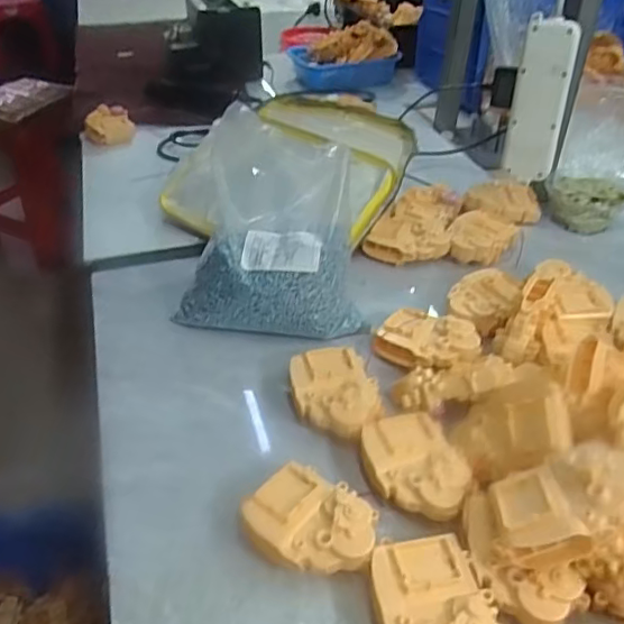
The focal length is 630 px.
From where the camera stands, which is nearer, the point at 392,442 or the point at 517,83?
the point at 392,442

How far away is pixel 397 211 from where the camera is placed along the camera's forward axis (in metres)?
0.812

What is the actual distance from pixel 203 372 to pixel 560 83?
20.55 inches

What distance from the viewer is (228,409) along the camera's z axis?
572 millimetres

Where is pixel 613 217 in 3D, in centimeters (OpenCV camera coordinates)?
(39.4, -12.4, 82.2)

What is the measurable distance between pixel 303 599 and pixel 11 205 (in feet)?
6.826

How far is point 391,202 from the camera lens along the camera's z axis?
30.93 inches

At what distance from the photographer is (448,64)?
1038 millimetres

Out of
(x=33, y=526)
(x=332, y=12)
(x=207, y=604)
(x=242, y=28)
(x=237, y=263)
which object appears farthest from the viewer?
(x=332, y=12)

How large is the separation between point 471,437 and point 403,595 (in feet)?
0.491

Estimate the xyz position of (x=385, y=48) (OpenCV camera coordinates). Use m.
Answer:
(0.149, -0.533, 1.272)

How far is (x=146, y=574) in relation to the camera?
449 mm

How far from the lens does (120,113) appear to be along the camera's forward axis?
3.553ft

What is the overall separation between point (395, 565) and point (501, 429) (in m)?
0.142

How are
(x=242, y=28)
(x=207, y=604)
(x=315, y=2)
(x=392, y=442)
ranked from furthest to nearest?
(x=315, y=2) > (x=242, y=28) > (x=392, y=442) > (x=207, y=604)

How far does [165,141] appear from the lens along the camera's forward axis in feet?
3.421

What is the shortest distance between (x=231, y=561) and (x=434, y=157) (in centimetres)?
73.6

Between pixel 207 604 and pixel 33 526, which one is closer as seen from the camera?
pixel 207 604

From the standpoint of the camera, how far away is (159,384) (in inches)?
23.26

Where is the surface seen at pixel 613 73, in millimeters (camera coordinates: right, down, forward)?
(529, -419, 1103)

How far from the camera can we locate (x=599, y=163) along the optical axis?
90.2cm

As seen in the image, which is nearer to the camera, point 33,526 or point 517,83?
point 517,83

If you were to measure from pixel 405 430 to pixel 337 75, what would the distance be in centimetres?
93.3
